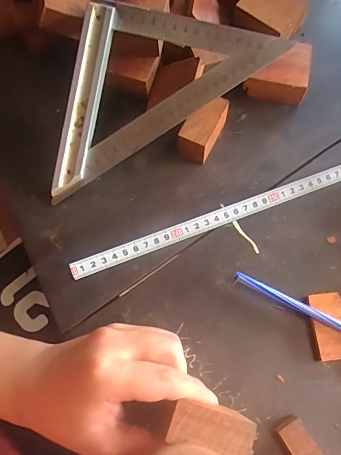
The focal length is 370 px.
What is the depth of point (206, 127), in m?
0.340
